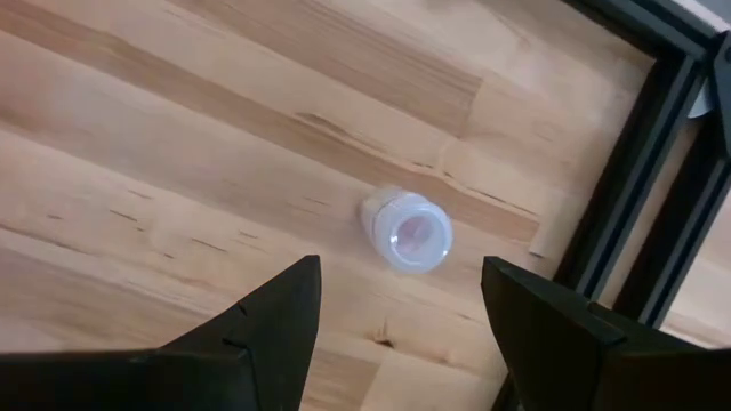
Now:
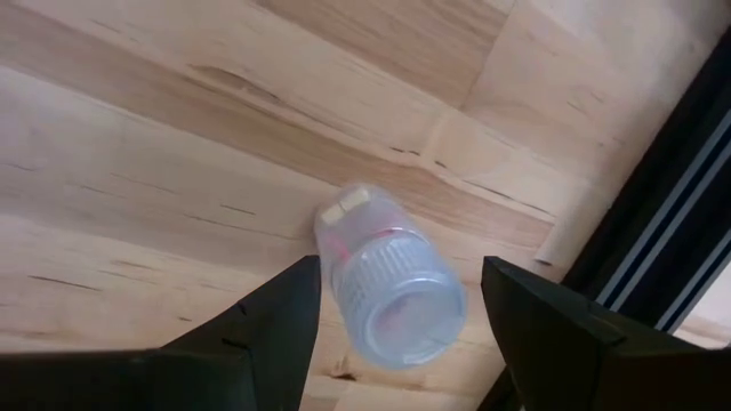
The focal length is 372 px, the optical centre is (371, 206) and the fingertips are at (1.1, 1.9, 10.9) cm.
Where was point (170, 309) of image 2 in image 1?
[267, 270]
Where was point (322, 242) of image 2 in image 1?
[366, 226]
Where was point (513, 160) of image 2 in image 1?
[501, 173]
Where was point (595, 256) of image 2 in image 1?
[578, 250]
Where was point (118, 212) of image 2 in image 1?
[246, 199]
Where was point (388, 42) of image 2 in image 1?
[407, 97]
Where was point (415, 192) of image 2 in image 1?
[431, 193]
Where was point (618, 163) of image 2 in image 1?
[583, 177]
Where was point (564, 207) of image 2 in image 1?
[546, 210]
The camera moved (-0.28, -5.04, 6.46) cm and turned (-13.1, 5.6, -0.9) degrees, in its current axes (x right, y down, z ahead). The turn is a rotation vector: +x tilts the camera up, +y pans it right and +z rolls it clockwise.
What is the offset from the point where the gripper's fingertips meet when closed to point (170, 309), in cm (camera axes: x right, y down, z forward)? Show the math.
Same point in image 1: (267, 270)
Lens distortion: small
Without the rotation = (267, 270) rotated by (13.1, -5.6, 0.9) degrees = (228, 183)
Parallax in y = 183 − 309 = -126 px
Pixels from centre = 183 − 206 = -23 px
Depth = (focal length × move down − pixels from centre × move ahead) ÷ parallax = (372 × (-5.04) − (-23) × 6.46) ÷ (-126) = (-1874.88 − (-148.58)) ÷ (-126) = -1726.3 ÷ (-126) = 13.7 cm
Right of the camera = (x − centre x) × depth ÷ focal length = (170 − 371) × 13.7 ÷ 372 = -7.4 cm
Down from the camera = (y − centre y) × depth ÷ focal length = (309 − 206) × 13.7 ÷ 372 = 3.8 cm
From the fingertips = (right, down, depth) − fingertips = (-7.4, 3.8, 13.7) − (1.1, 1.9, 10.9) = (-8.5, 1.9, 2.8) cm
Between the fingers? no
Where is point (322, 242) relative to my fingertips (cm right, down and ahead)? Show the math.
Same point in image 1: (366, 226)
Lens distortion: small
Without the rotation = (366, 226) rotated by (13.1, -5.6, 0.9) degrees = (329, 140)
Parallax in y = 140 − 242 = -102 px
Pixels from centre = 140 − 206 = -66 px
Depth = (focal length × move down − pixels from centre × move ahead) ÷ parallax = (372 × (-5.04) − (-66) × 6.46) ÷ (-102) = (-1874.88 − (-426.36)) ÷ (-102) = -1448.52 ÷ (-102) = 14.2 cm
Right of the camera = (x − centre x) × depth ÷ focal length = (322 − 371) × 14.2 ÷ 372 = -1.9 cm
Down from the camera = (y − centre y) × depth ÷ focal length = (242 − 206) × 14.2 ÷ 372 = 1.4 cm
From the fingertips = (right, down, depth) − fingertips = (-1.9, 1.4, 14.2) − (1.1, 1.9, 10.9) = (-3.0, -0.5, 3.3) cm
Between the fingers? no
